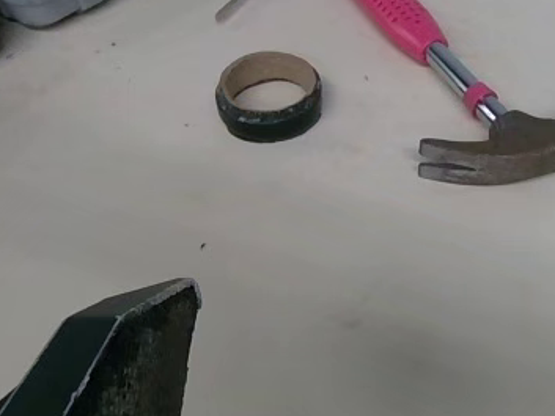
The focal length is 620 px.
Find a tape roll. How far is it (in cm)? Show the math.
Location: (285, 123)
Opposite edges: (216, 97), (321, 97)
Span in the image = 321 - 216 = 105 px
Physical span ~ 4.0 cm
Distance = focal length * physical span / span in the image = 620 * 4.0 / 105 = 23.6 cm
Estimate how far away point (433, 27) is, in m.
0.262
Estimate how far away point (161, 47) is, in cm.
26.6
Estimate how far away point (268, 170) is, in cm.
22.0
